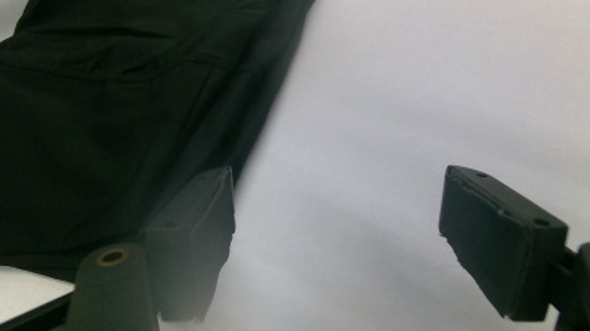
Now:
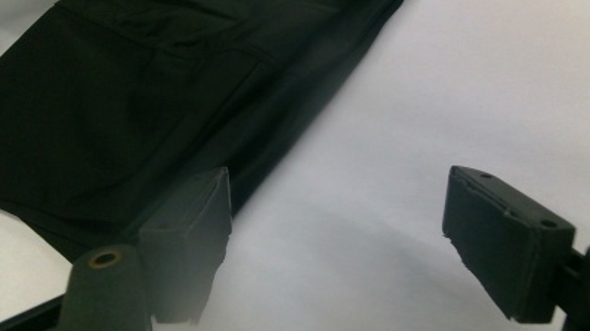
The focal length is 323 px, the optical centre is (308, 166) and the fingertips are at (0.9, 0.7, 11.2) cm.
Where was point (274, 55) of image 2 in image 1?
[224, 58]
